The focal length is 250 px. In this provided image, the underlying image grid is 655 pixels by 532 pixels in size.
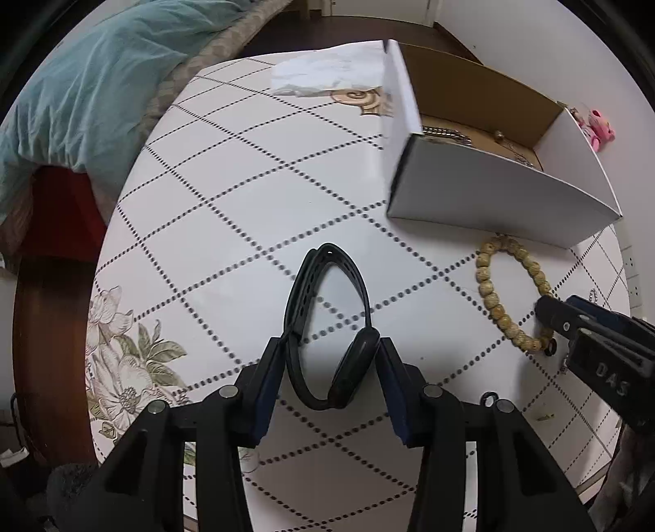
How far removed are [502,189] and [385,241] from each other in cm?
7.6

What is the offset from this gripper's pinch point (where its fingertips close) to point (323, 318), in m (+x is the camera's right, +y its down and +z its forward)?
(-0.003, -0.013, 0.005)

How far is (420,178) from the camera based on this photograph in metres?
0.109

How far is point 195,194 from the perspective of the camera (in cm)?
15.9

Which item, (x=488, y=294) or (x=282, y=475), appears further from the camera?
(x=488, y=294)

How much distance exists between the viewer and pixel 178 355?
5.08 inches

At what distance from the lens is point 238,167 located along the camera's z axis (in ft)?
0.539

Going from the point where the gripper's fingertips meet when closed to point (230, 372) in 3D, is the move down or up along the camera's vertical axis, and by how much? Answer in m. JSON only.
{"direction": "down", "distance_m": 0.018}

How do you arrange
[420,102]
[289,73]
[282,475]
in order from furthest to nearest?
[289,73]
[420,102]
[282,475]

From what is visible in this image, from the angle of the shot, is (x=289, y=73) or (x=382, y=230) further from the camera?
(x=289, y=73)

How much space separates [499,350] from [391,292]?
0.082 m

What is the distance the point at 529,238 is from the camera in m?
0.145

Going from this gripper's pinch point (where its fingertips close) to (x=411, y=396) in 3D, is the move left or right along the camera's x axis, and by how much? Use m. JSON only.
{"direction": "right", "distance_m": 0.027}

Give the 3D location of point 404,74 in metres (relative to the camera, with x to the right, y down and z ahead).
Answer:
(0.040, -0.109, 0.097)

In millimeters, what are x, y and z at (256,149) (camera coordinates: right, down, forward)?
(-55, -98, 169)

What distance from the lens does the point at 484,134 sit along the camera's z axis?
0.173m

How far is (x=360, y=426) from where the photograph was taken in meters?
0.119

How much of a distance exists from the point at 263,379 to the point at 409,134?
0.108 metres

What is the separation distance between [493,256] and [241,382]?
164 mm

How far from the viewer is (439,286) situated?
13.9 centimetres

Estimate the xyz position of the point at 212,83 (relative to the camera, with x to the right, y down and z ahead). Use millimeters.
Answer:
(-138, -231, 206)

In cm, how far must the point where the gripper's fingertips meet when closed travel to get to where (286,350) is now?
2.3

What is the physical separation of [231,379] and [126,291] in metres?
0.106

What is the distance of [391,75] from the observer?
0.381 feet

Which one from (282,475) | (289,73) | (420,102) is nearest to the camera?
(282,475)

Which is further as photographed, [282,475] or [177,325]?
[177,325]
